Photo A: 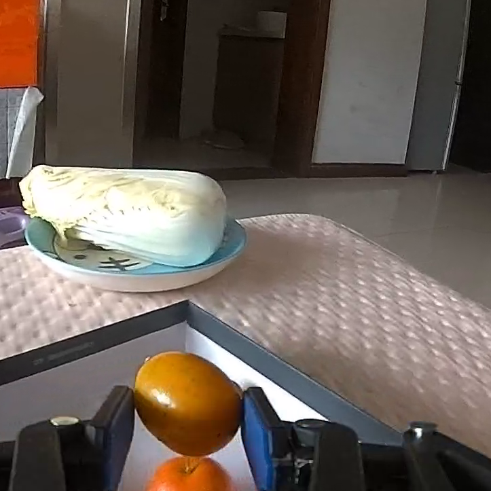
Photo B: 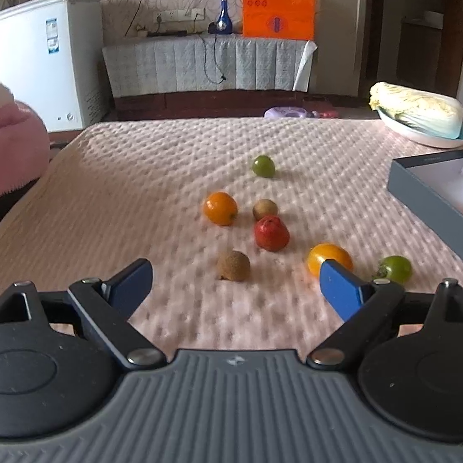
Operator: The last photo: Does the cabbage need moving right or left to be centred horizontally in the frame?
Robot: left
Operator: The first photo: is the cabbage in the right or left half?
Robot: left
